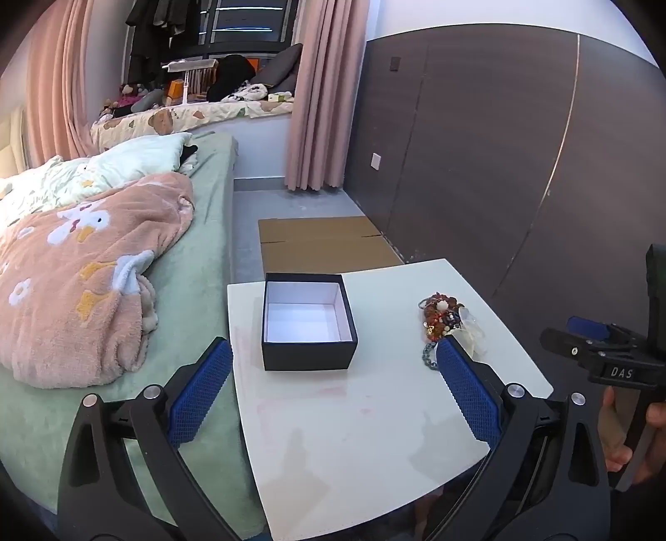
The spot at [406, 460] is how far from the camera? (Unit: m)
I'd say 0.214 m.
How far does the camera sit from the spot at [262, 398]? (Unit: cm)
It's about 25.6 cm away.
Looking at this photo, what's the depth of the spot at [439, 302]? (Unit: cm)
37.8 cm from the camera.
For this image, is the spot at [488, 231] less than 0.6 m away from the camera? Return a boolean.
False
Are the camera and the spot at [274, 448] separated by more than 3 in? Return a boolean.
True
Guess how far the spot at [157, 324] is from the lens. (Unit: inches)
Roughly 12.0 in from the viewpoint.
